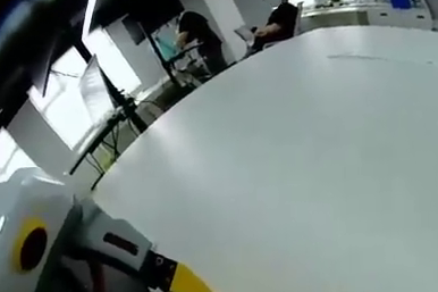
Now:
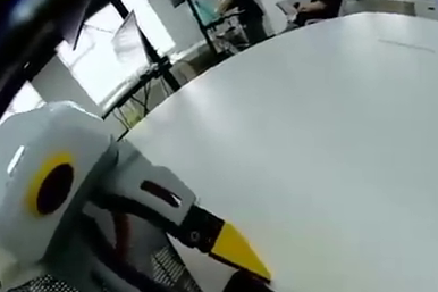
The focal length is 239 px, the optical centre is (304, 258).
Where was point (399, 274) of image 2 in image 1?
[355, 284]
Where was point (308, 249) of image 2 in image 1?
[265, 273]
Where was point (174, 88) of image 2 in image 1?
[140, 128]
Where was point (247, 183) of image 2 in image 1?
[208, 217]
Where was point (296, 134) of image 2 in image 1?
[250, 163]
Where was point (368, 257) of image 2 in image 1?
[322, 272]
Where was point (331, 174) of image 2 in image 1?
[283, 197]
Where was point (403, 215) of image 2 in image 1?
[354, 225]
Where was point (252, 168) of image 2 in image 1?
[211, 202]
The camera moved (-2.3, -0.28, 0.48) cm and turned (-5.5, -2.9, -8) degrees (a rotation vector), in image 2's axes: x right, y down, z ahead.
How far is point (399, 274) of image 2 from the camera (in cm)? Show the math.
Match in image 1: (355, 284)
Lens distortion: too large to triangulate
Depth ≈ 14.9 cm
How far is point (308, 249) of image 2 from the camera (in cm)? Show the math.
Match in image 1: (265, 273)
Lens distortion: small
Without the rotation = (265, 273) rotated by (5.5, 2.9, 8) degrees = (277, 245)
Disparity in x = 277 − 308 = -31 px
Pixels from centre = 277 − 304 = -27 px
Depth = (focal length × move right − pixels from centre × move ahead) / disparity = (239 × (-2.3) − (-27) × 0.48) / (-31) = (-549.7 − (-12.96)) / (-31) = -536.74 / (-31) = 17.3 cm
